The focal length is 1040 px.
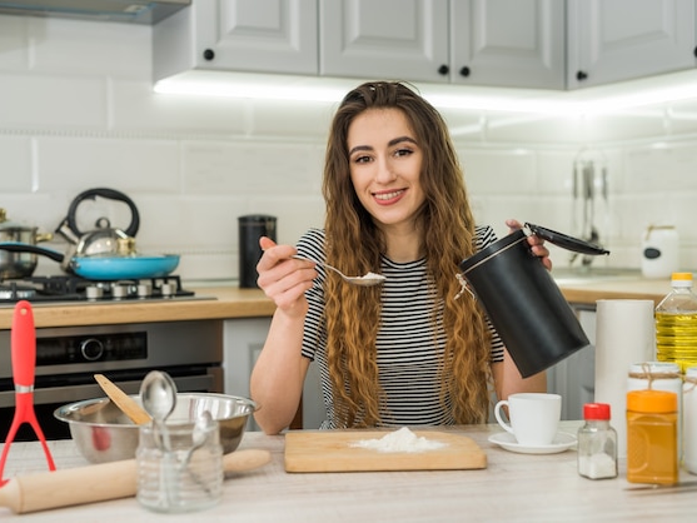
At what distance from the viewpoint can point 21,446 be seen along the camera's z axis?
1.49 metres

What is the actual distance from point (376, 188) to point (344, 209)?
0.28 ft

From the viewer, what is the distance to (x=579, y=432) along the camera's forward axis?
51.4 inches

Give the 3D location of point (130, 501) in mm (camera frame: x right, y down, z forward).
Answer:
(-252, 277, 1204)

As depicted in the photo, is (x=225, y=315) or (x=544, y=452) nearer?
(x=544, y=452)

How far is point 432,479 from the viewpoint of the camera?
4.25 ft

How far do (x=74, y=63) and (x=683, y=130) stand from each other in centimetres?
193

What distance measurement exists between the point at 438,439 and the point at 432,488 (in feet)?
0.71

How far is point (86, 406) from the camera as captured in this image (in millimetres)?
1495

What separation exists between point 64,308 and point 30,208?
667 millimetres

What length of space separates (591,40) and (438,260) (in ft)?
4.75

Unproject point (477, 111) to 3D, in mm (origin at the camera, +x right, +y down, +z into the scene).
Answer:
(453, -526, 3660)

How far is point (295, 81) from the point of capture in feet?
10.3

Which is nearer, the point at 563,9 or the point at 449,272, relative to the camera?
the point at 449,272

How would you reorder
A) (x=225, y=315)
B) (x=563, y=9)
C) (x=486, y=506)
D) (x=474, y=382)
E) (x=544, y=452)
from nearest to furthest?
1. (x=486, y=506)
2. (x=544, y=452)
3. (x=474, y=382)
4. (x=225, y=315)
5. (x=563, y=9)

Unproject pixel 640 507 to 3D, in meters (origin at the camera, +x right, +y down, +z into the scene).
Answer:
(0.33, 0.28, 1.17)

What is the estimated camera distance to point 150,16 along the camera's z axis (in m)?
3.06

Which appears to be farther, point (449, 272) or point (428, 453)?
point (449, 272)

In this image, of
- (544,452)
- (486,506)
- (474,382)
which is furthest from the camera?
(474,382)

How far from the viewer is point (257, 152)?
131 inches

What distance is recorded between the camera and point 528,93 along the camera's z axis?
3.44m

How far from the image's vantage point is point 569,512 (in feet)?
3.77

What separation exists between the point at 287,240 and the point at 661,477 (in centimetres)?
224
